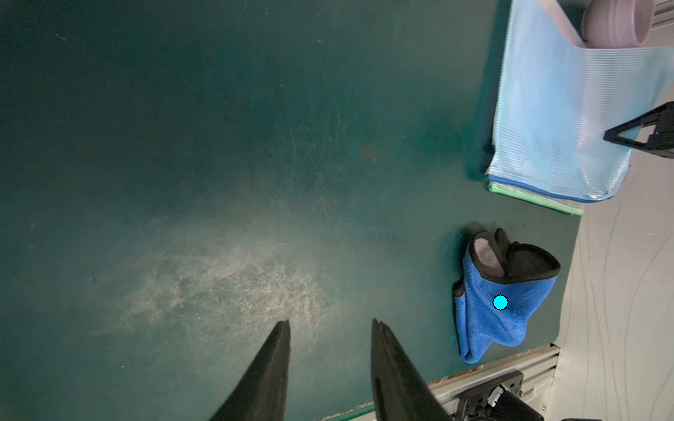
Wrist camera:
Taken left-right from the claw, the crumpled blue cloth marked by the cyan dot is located 20 centimetres right.
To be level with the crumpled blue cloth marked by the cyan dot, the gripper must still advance 14 centimetres.
